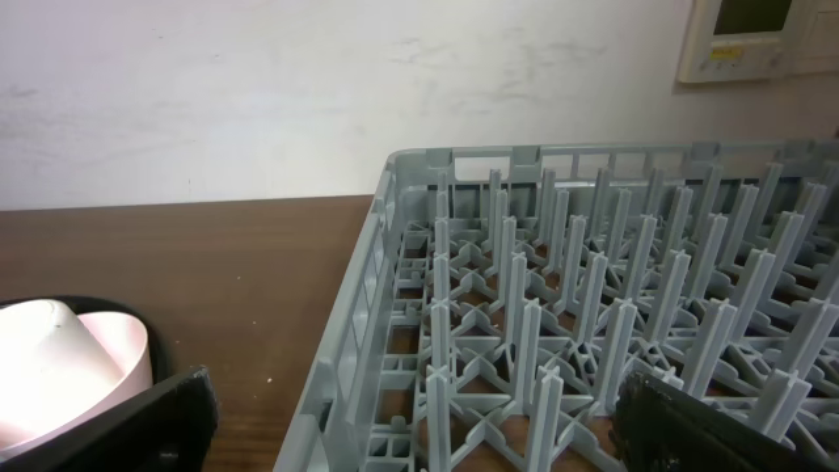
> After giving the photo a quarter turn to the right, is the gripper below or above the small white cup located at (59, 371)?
below
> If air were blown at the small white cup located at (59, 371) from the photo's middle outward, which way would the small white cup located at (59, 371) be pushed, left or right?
left
